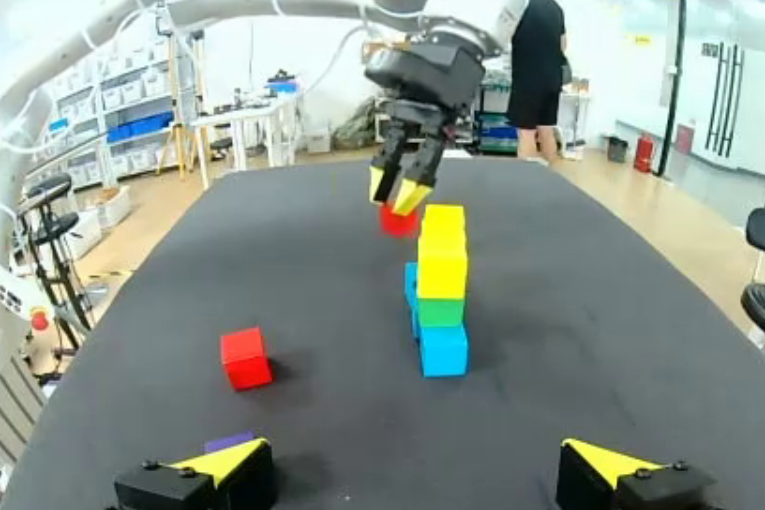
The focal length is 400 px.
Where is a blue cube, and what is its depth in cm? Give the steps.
Pixel: (445, 344)
Opposite edges: (420, 350), (467, 350)
Size in the image = 467 - 420 = 47 px
True size ≈ 3.2 cm
Depth = focal length * true size / size in the image = 400 * 3.2 / 47 = 27.2 cm
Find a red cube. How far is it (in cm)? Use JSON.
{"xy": [244, 359], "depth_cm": 24.6}
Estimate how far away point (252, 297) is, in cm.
35.6
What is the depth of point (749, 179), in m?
2.76
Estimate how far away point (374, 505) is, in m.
0.20
